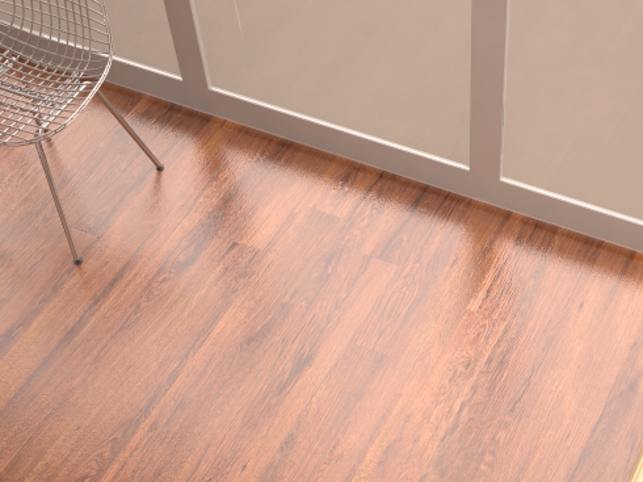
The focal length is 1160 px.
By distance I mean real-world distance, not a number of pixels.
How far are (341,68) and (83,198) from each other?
3.01 feet

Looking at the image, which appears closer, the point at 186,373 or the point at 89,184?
the point at 186,373

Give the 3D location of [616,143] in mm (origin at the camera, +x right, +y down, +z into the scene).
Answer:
(805, -267, 3165)

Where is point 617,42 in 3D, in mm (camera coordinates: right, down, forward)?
(747, -498, 2948)

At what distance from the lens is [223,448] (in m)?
3.05

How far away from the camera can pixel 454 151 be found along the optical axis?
3504 mm

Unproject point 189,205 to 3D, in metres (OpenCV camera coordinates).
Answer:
(-0.40, -0.10, 3.69)

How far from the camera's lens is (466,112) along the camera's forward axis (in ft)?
11.1

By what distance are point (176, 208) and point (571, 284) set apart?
124 centimetres

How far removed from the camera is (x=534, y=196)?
345 centimetres

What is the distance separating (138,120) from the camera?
399cm

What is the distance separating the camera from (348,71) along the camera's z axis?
3508 millimetres

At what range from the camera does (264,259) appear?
3510 millimetres

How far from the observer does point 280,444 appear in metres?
3.04

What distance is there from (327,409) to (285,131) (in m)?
1.08

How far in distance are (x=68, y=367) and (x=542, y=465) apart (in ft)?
4.40

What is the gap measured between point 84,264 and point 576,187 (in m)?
1.47

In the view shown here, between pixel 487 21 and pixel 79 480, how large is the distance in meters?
1.60

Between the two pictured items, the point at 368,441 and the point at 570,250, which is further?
the point at 570,250

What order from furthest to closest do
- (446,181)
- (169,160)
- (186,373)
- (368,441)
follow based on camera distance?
1. (169,160)
2. (446,181)
3. (186,373)
4. (368,441)

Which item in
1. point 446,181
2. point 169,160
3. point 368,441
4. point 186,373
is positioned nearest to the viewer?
point 368,441

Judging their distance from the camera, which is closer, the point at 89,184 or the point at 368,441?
the point at 368,441

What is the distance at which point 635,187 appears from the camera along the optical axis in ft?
10.6
